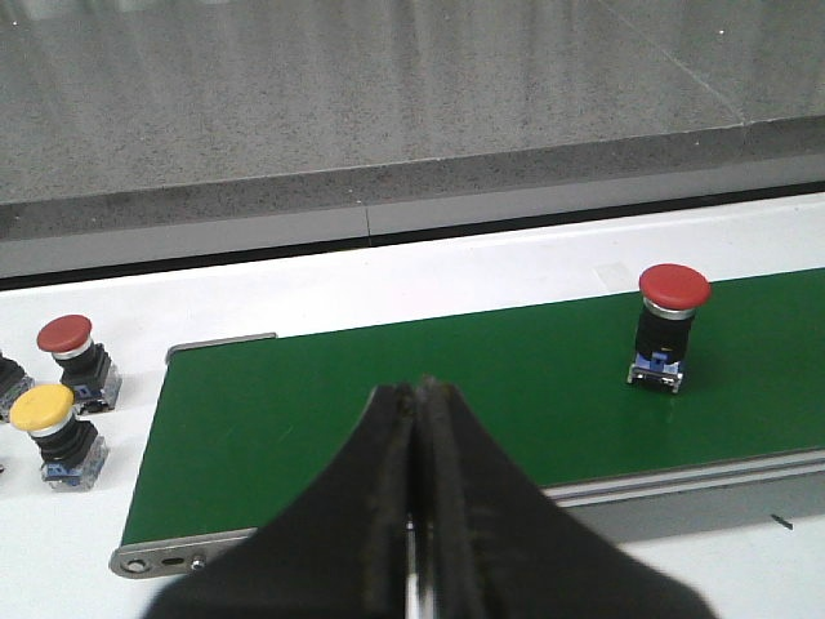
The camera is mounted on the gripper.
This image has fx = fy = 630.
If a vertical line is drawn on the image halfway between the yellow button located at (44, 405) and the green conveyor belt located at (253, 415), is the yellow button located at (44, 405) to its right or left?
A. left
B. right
A. left
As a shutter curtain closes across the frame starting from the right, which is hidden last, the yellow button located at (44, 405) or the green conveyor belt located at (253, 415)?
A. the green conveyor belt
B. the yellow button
B. the yellow button
